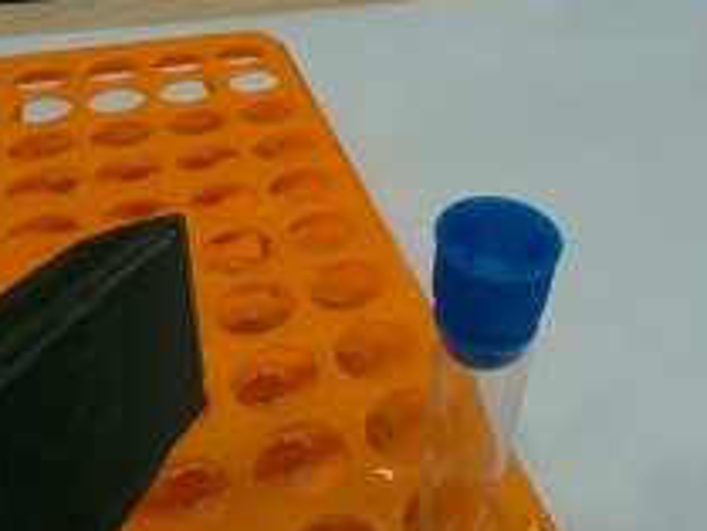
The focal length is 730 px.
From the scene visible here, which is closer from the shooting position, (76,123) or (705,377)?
(705,377)

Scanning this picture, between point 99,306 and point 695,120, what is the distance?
334 mm

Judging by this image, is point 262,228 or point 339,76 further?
point 339,76

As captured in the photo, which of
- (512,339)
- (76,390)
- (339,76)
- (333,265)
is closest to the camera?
(76,390)

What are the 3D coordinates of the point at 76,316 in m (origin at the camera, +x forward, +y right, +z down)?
(0.070, -0.024, 0.004)

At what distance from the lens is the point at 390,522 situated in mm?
139

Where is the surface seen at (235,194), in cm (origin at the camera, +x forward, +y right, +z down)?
(21.9, -3.3, -2.1)

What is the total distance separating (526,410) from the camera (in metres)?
0.213

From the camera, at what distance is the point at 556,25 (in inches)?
16.34

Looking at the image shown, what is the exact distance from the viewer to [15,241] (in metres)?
0.206

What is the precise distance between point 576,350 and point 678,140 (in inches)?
5.89

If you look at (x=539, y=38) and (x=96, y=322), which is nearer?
(x=96, y=322)

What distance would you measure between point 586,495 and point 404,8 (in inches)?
12.70

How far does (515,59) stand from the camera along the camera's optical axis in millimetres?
383

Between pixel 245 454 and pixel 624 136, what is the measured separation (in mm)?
246

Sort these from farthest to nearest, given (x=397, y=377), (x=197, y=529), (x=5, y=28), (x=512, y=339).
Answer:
(x=5, y=28), (x=397, y=377), (x=197, y=529), (x=512, y=339)

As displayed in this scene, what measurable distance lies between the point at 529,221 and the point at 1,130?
0.200 metres

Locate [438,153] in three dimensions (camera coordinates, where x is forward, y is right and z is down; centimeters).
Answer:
(31.6, 3.7, -4.9)

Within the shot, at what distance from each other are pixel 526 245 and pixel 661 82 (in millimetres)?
320

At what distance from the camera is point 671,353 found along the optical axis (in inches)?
8.96

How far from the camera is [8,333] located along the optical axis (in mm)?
67

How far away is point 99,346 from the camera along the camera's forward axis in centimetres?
7.3

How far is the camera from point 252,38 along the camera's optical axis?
0.292 metres
